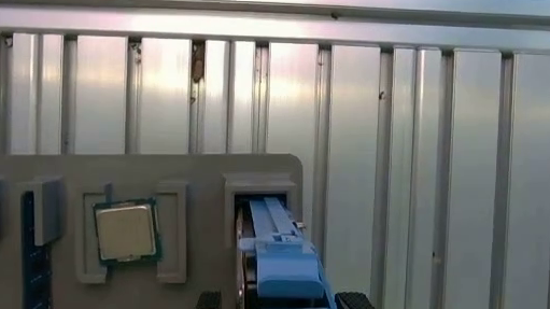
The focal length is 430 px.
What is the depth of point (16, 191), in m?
0.26
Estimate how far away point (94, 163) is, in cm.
25.8
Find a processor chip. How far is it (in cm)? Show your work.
Pixel: (126, 224)
Opposite edges: (123, 201), (129, 261)
Size in the image = √((129 − 123)² + (261 − 201)²) = 60 px
True size ≈ 3.5 cm
Depth = focal length × true size / size in the image = 430 × 3.5 / 60 = 25.1 cm
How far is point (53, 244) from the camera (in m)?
0.26
